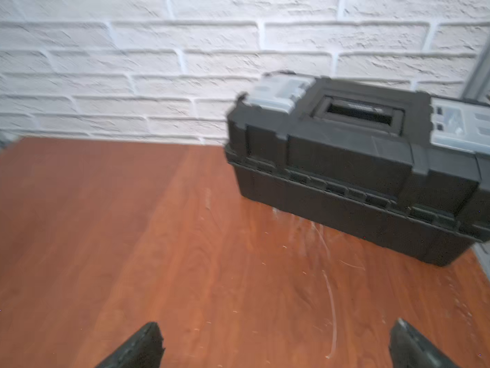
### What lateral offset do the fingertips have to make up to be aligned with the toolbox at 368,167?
It comes to 11.8cm to the right.

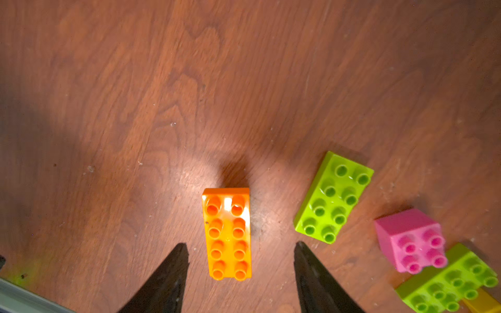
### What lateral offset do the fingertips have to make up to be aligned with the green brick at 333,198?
It comes to 6.6cm to the right.

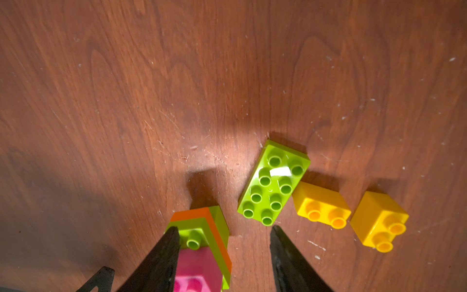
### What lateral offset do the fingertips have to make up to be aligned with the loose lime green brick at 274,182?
It comes to 3.3cm to the right.

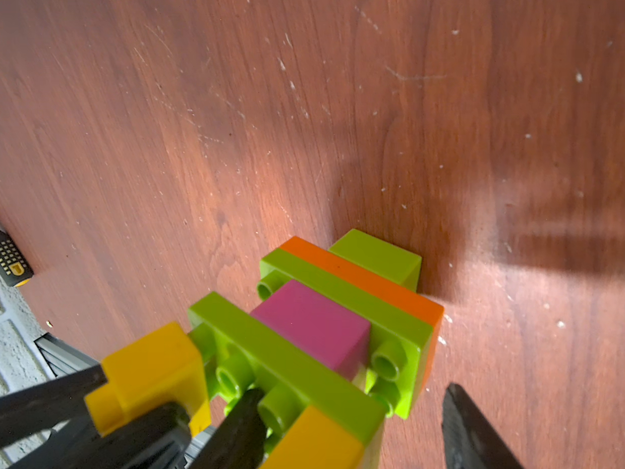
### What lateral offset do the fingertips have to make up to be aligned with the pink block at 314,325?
It comes to 1.3cm to the left.

